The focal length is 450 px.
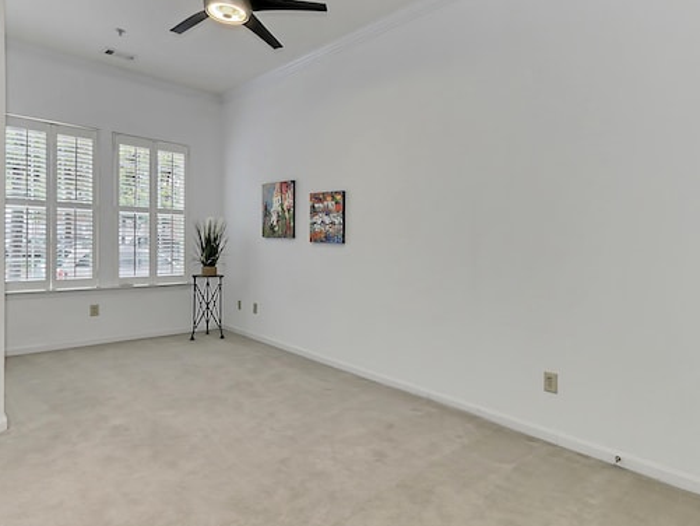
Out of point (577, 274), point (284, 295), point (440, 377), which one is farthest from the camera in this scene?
point (284, 295)

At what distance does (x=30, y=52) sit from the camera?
4361mm

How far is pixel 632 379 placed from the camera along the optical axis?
2352 mm

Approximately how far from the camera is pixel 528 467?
7.66 ft

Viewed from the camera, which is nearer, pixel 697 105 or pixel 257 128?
pixel 697 105

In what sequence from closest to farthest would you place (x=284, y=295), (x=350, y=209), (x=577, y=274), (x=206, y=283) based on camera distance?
(x=577, y=274) → (x=350, y=209) → (x=284, y=295) → (x=206, y=283)

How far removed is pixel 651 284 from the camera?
228 cm

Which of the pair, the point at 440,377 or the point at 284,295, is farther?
the point at 284,295

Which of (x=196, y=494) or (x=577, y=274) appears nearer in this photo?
(x=196, y=494)

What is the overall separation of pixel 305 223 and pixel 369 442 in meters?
2.47

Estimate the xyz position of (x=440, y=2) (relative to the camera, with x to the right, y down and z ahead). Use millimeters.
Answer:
(653, -1869, 3199)

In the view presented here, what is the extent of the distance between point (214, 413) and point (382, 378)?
4.49ft

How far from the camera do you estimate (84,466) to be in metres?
2.28

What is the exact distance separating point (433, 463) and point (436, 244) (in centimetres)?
152

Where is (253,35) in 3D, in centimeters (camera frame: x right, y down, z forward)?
(-85, -201, 397)

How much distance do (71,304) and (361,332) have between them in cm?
315

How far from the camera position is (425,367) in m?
3.38

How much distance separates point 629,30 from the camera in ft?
7.67

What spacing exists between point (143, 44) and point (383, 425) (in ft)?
13.2

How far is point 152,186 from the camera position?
17.3ft

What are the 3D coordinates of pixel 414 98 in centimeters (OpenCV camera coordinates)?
(49, -125, 341)

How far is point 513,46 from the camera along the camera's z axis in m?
2.82

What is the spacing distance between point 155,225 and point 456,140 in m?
3.76
